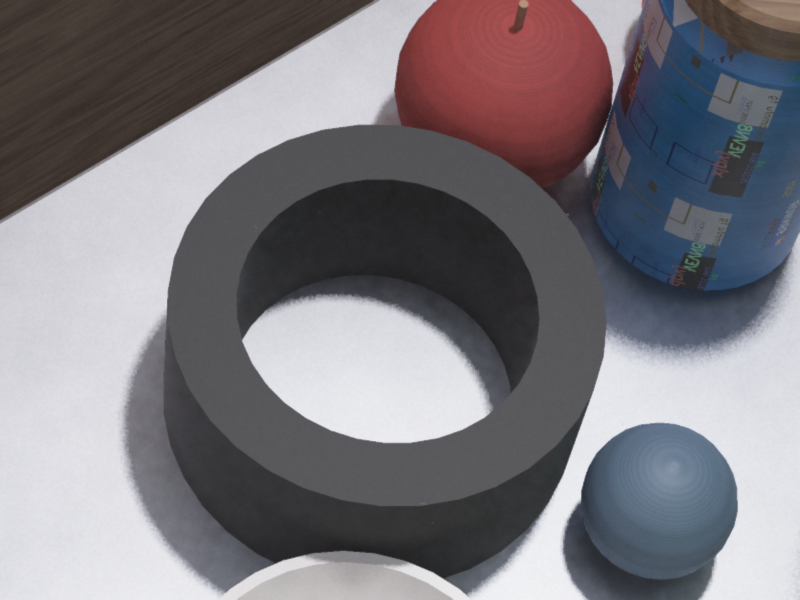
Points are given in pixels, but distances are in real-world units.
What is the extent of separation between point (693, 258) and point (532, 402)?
0.083 meters

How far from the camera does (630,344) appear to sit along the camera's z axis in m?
0.684

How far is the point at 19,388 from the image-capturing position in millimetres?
658

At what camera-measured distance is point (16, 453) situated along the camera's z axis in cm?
64.8

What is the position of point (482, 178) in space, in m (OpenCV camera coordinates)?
(0.021, -0.031, 0.649)

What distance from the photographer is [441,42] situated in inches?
26.29

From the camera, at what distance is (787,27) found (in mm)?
590

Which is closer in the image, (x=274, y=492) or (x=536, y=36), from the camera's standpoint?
(x=274, y=492)

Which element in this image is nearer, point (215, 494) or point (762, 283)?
point (215, 494)

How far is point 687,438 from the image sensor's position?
62.8 centimetres

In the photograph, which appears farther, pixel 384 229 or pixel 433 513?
pixel 384 229

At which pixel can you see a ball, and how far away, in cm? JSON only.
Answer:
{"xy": [659, 500], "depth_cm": 61.8}

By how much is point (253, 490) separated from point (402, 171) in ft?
0.307

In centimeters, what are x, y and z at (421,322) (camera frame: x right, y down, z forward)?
(0.6, 0.6, 68.1)

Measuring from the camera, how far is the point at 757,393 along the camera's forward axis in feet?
2.232

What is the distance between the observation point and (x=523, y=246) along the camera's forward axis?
2.098ft

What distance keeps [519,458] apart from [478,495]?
14mm

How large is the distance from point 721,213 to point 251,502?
14.5 cm
